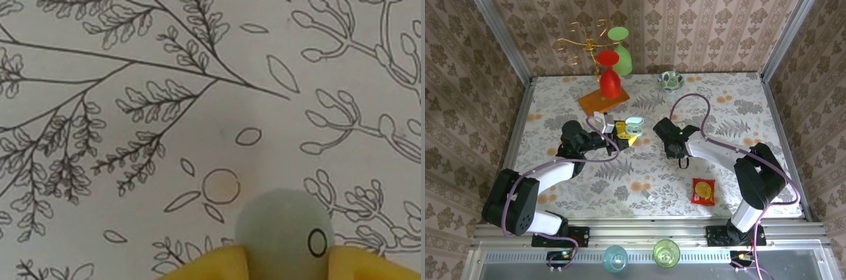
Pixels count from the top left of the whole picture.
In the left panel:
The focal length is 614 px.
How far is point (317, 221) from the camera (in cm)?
9.0
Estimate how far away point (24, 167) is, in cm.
14.2
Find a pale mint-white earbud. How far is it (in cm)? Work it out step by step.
Pixel: (284, 248)
Edge pixels: (248, 259), (327, 259)
Span in pixels = 327 - 248 = 79 px
Real span ~ 1.1 cm
Distance from the camera = focal length * real span / span in pixels = 614 * 1.1 / 79 = 8.5 cm
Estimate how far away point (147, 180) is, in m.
0.15
